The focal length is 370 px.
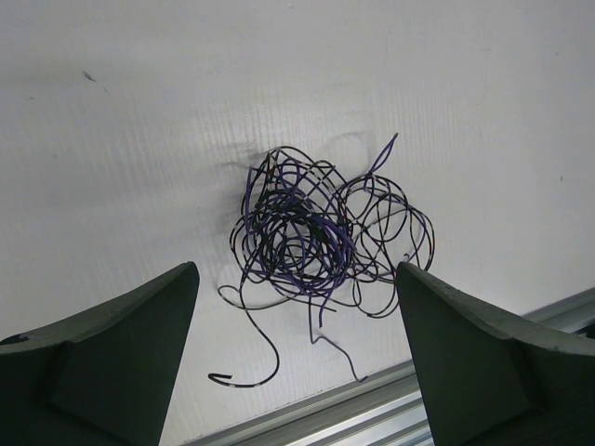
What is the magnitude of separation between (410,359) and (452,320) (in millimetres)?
277

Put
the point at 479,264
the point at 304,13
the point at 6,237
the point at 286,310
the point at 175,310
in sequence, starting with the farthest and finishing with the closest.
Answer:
the point at 479,264 → the point at 286,310 → the point at 304,13 → the point at 6,237 → the point at 175,310

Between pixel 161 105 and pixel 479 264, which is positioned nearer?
pixel 161 105

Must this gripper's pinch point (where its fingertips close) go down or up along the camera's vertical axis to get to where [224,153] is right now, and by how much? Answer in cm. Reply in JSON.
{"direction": "up", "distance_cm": 6.8}

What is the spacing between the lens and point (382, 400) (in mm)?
345

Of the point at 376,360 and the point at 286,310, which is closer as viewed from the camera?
the point at 286,310

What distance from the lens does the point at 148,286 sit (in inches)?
4.45

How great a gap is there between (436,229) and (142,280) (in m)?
0.242

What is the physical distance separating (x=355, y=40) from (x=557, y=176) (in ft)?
0.828

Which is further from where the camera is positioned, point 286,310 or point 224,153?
point 286,310

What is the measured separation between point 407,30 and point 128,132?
214 millimetres

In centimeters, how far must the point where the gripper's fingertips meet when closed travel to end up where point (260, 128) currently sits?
13.6

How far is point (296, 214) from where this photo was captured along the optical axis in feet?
0.788

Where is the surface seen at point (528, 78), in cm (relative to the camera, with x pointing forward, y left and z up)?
(32.2, -20.5, 13.4)

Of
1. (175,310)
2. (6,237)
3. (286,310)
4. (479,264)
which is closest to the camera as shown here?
(175,310)

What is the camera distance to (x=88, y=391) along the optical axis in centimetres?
7.4

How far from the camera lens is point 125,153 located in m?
0.227

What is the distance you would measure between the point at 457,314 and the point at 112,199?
21.4 centimetres

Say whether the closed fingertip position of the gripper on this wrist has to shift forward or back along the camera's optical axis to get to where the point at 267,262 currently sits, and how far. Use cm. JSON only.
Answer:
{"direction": "forward", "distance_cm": 10.5}

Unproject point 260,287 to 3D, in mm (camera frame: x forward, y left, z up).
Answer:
(277, 29, -45)

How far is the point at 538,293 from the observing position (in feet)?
1.279

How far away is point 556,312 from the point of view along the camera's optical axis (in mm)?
408

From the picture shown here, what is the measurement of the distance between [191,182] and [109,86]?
0.074m

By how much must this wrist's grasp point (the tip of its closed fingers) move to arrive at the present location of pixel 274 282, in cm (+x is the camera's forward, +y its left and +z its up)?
(10.5, 1.6, -2.0)

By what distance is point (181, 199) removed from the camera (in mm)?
244

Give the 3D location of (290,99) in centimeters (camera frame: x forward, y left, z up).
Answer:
(25.4, 0.6, 9.0)

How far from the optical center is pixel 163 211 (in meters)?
0.241
